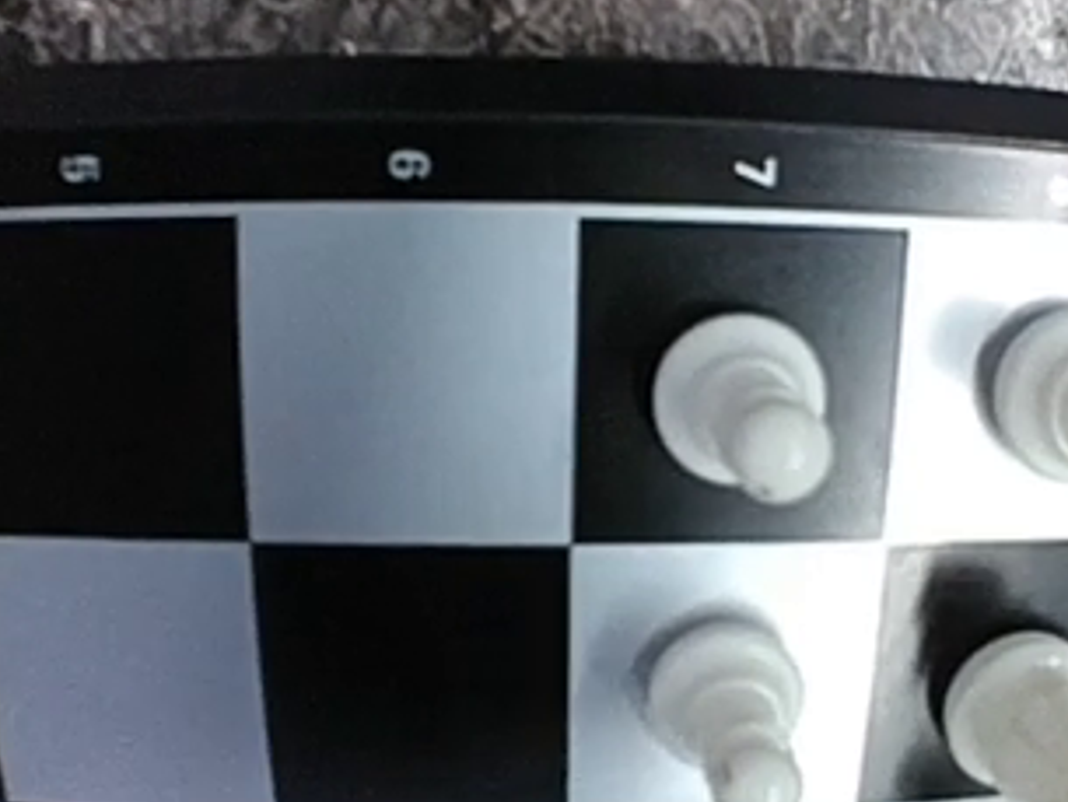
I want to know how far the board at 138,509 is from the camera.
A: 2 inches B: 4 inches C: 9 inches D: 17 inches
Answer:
B: 4 inches
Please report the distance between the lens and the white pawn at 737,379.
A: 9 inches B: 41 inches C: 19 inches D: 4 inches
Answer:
D: 4 inches
